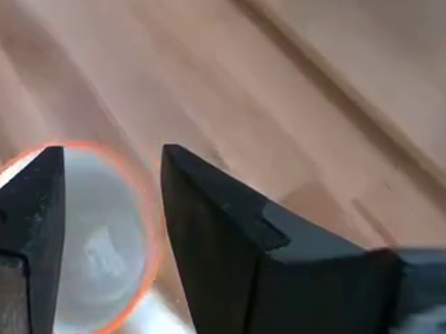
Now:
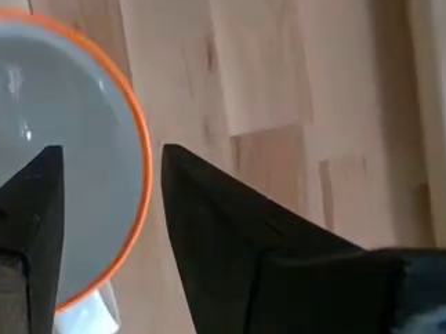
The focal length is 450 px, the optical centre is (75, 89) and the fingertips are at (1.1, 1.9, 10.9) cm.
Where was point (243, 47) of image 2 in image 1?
[236, 141]
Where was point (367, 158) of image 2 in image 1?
[387, 181]
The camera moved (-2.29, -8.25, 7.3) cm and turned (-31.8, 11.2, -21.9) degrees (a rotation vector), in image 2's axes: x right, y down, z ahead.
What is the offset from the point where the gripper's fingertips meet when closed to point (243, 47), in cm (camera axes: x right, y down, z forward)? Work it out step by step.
In image 1: (236, 141)
Lens distortion: small
With the camera's turn undone = (236, 141) rotated by (31.8, -11.2, 21.9) degrees = (167, -70)
Shift in y = -70 - 47 = -117 px
Pixels from centre = -70 - 89 = -159 px
Depth = (focal length × move down - pixels from centre × move ahead) / shift = (450 × (-8.25) - (-159) × 7.3) / (-117) = (-3712.5 - (-1160.7)) / (-117) = -2551.8 / (-117) = 21.8 cm
Right of the camera = (x - centre x) × depth / focal length = (243 - 75) × 21.8 / 450 = 8.1 cm
Down from the camera = (y - centre y) × depth / focal length = (47 - 89) × 21.8 / 450 = -2.0 cm
From the fingertips = (right, down, depth) - fingertips = (8.1, -2.0, 21.8) - (1.1, 1.9, 10.9) = (7.0, -3.9, 10.9) cm
Between the fingers? no
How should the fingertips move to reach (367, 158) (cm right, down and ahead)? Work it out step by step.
In image 1: (387, 181)
Lens distortion: small
With the camera's turn undone = (387, 181) rotated by (31.8, -11.2, 21.9) degrees = (263, 18)
Shift in y = 18 - 158 = -140 px
Pixels from centre = 18 - 89 = -71 px
Depth = (focal length × move down - pixels from centre × move ahead) / shift = (450 × (-8.25) - (-71) × 7.3) / (-140) = (-3712.5 - (-518.3)) / (-140) = -3194.2 / (-140) = 22.8 cm
Right of the camera ≈ 15.0 cm
Down from the camera ≈ 3.5 cm
From the fingertips = (right, down, depth) - fingertips = (15.0, 3.5, 22.8) - (1.1, 1.9, 10.9) = (13.9, 1.6, 11.9) cm
Between the fingers? no
